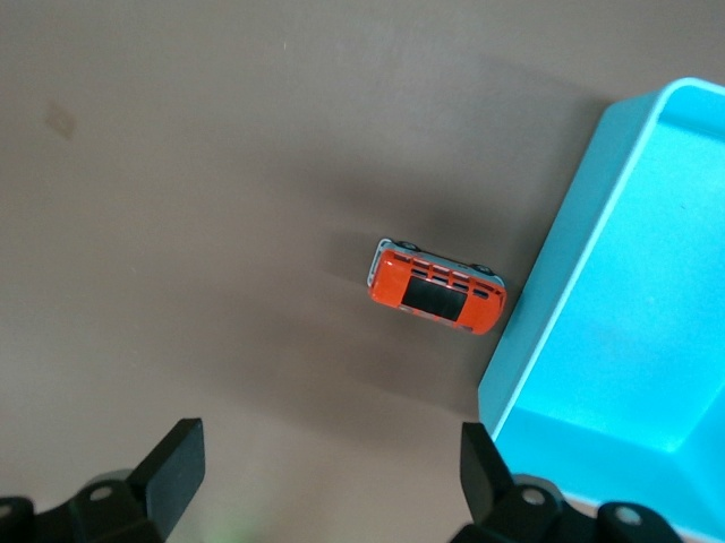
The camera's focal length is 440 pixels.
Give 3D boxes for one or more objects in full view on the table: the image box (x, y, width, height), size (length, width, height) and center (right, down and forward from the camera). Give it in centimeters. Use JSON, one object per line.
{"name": "orange toy bus", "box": [367, 239, 139, 95], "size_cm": [11.3, 4.9, 5.9], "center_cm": [6.4, 0.8, 38.5]}

